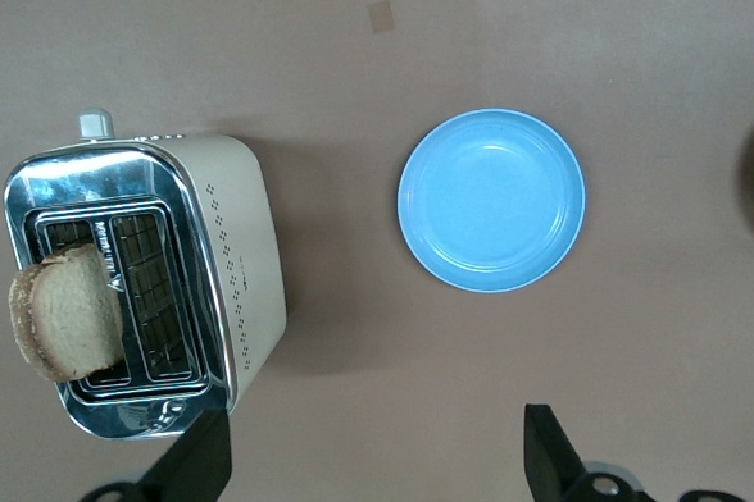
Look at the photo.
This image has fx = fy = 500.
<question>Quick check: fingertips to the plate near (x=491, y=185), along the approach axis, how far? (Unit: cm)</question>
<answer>Approximately 38.4 centimetres.</answer>
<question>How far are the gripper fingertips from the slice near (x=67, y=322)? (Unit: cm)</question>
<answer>Around 32.4 centimetres to the slice near (x=67, y=322).</answer>
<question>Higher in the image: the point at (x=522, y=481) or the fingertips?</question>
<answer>The fingertips are higher in the image.</answer>
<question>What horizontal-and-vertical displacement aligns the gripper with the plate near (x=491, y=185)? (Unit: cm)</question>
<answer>Shift it 9.6 centimetres right and 7.6 centimetres up.</answer>
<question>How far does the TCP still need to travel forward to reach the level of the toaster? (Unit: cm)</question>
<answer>Approximately 21.6 centimetres.</answer>
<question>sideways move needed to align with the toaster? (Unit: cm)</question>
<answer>Roughly 17.1 centimetres left for the toaster.</answer>
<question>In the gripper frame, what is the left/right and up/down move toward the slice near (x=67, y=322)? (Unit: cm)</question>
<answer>It's 25.0 centimetres left and 2.7 centimetres down.</answer>
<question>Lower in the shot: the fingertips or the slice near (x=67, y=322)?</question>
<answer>In the shot, the fingertips appear lower than the slice near (x=67, y=322).</answer>
